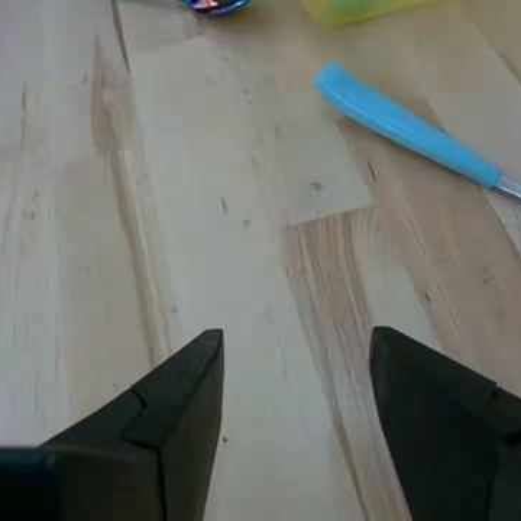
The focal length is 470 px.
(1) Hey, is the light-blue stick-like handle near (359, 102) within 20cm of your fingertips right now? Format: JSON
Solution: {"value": true}
